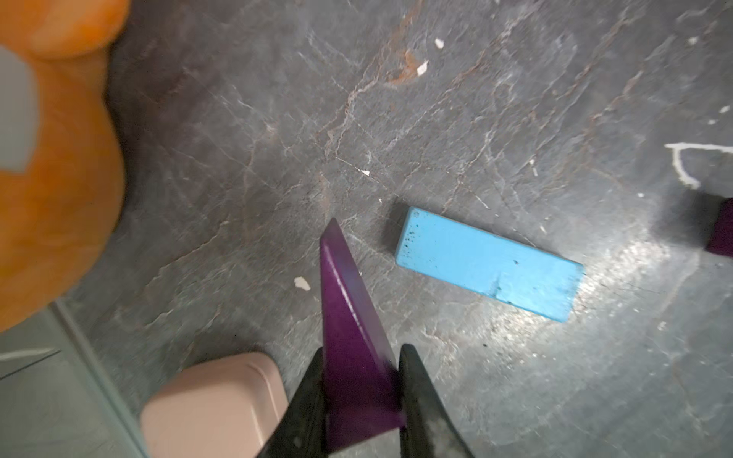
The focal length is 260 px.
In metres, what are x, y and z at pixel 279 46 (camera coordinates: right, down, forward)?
(-0.047, -0.088, 0.139)

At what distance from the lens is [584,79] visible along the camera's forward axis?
12.6 centimetres

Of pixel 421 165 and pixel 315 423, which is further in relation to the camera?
pixel 421 165

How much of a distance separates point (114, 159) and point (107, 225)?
32mm

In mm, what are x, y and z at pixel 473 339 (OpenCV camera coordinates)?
(60, 63, 142)

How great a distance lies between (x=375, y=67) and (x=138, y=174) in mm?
151

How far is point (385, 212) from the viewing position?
0.141 meters

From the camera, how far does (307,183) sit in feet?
0.472

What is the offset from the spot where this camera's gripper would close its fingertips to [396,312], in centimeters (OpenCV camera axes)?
(1.7, -0.1, 5.0)

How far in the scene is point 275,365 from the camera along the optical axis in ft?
0.501

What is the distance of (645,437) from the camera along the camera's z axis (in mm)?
137

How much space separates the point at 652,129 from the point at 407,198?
0.122 metres

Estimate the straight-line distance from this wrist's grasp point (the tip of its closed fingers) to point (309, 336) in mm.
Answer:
67

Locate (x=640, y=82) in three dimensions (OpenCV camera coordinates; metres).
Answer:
(0.133, -0.062, 0.124)

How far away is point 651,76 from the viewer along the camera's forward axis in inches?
4.83

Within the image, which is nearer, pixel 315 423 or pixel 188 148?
pixel 315 423

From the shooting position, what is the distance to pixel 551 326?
137 millimetres

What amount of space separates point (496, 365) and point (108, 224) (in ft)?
0.719

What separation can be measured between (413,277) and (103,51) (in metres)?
0.198

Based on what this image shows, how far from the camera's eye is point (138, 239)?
0.157 m

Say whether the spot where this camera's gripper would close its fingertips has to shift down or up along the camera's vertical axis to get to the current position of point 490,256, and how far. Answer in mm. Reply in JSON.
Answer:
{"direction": "up", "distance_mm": 34}

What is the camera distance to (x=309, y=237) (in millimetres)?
146

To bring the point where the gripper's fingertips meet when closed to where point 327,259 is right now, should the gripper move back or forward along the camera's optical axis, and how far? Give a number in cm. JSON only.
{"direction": "back", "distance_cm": 2.9}

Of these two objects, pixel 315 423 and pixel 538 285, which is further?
pixel 538 285

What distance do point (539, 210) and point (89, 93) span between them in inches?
9.15
